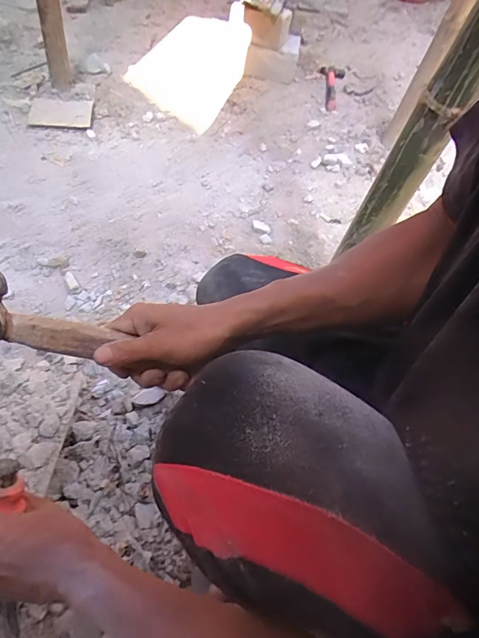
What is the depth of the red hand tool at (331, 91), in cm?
155.1
